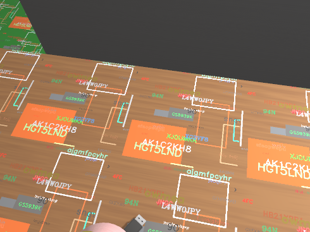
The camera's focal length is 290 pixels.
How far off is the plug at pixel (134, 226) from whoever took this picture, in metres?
It's 0.397m away.
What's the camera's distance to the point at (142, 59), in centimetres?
The depth is 86.8cm.
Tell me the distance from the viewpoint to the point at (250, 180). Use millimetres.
That's 436mm.
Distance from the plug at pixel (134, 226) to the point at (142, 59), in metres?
Around 0.571m.
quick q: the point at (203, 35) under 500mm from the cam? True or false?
False.
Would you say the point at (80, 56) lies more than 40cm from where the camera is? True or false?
True.
